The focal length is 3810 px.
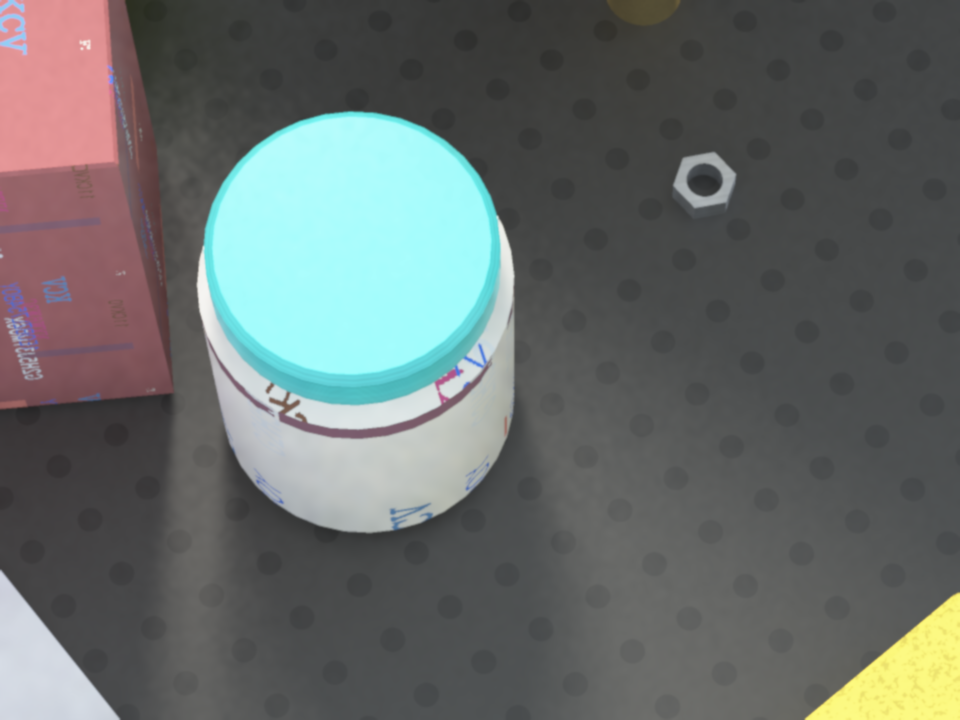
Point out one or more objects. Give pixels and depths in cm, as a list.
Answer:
- nut [708,168]: 88.5 cm

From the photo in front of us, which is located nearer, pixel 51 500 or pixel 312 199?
pixel 312 199

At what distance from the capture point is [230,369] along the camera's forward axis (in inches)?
31.21

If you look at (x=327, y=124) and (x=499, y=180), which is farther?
(x=499, y=180)

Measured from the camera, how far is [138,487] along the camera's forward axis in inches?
33.97

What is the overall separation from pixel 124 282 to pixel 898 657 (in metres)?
0.182

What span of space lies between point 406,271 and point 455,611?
104 millimetres

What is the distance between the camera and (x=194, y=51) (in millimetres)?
901

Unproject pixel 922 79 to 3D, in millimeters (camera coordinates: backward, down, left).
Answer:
(-897, -66, -104)

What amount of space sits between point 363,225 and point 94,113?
64mm

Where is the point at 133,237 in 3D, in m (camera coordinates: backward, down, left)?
(-0.782, -0.025, 0.071)

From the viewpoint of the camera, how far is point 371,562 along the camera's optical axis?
856 mm

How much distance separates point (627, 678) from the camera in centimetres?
84.6

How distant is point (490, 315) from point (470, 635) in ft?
0.307

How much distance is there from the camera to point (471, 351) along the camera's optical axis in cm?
79.1

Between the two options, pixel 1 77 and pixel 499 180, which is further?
pixel 499 180

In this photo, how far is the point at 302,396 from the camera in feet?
2.569

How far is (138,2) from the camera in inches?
35.67
